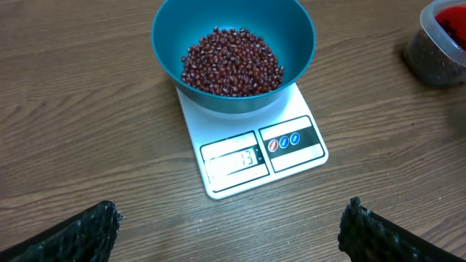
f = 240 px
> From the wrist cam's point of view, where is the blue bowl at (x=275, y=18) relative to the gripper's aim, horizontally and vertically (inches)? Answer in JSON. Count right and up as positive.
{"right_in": 2.0, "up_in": 2.7}
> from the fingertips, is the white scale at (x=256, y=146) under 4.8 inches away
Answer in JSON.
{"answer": false}
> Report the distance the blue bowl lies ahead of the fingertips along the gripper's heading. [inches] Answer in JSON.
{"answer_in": 9.9}
